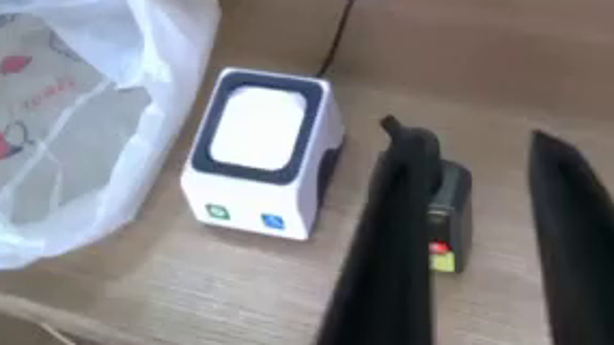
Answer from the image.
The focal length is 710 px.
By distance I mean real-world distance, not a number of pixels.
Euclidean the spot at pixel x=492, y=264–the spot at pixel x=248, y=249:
19.3cm
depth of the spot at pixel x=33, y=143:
67.8cm
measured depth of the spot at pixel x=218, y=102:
58.1cm
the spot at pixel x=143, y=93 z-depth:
68.7cm
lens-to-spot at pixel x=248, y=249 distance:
57.4cm
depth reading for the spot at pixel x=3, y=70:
73.4cm
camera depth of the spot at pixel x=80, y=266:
59.2cm
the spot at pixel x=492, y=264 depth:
52.7cm
